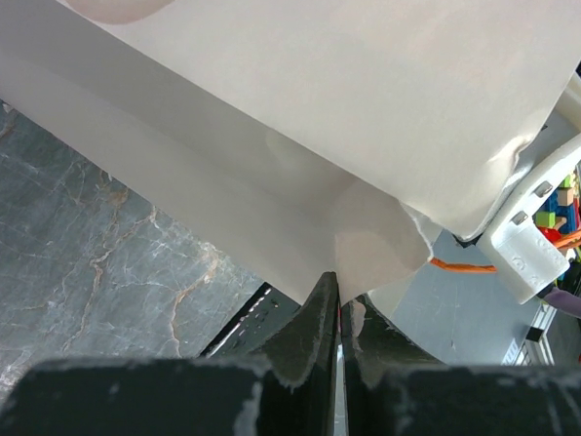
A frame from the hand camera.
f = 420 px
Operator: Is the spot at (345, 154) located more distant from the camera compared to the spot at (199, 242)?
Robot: No.
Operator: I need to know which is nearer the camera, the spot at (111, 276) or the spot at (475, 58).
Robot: The spot at (475, 58).
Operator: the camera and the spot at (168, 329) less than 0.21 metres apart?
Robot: No.
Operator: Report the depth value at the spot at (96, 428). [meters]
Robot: Approximately 0.032 metres.
